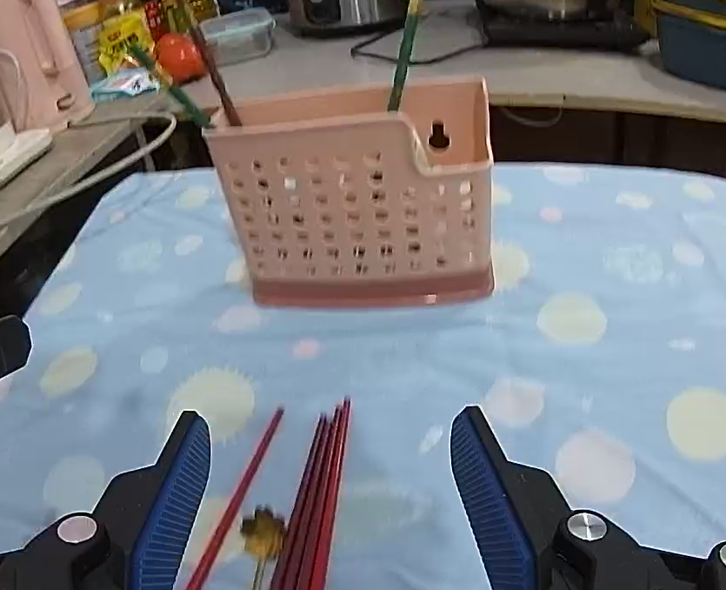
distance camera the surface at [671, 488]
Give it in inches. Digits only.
9.8
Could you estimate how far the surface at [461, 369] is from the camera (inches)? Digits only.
13.5
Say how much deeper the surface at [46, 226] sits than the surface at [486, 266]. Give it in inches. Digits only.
11.1
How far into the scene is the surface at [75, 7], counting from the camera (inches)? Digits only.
37.9
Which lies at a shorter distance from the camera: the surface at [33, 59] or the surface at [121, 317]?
surface at [121, 317]
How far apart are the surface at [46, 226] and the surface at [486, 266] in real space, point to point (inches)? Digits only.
24.0
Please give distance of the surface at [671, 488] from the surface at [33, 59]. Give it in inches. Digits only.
33.4
